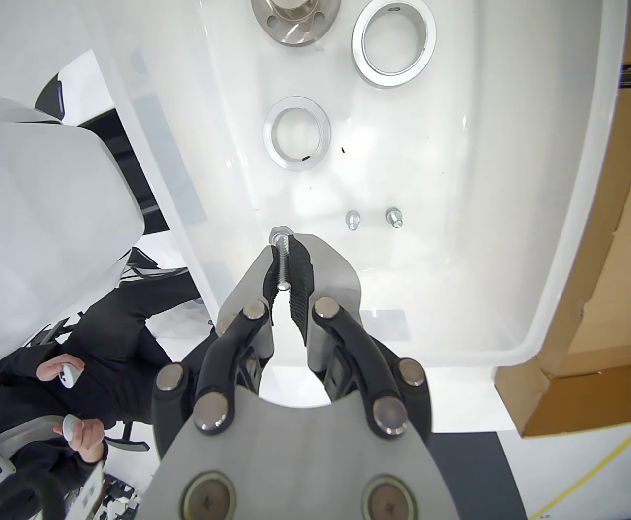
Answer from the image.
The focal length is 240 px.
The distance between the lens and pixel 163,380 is 7cm.
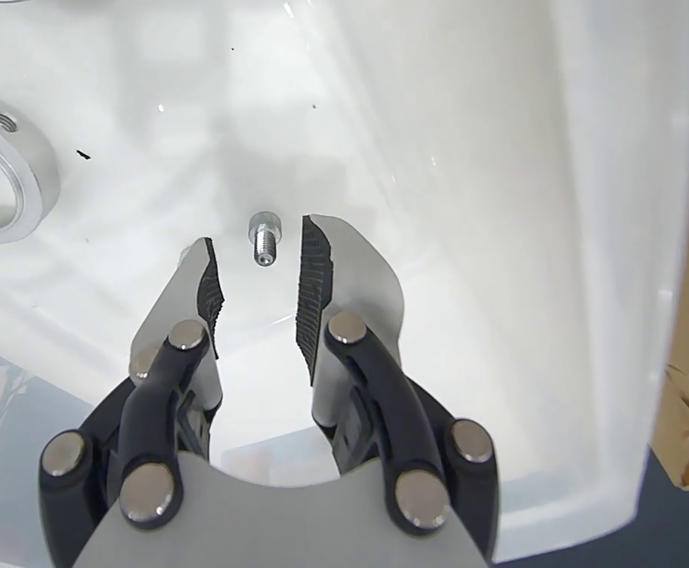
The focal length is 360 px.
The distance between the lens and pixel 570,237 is 17cm.
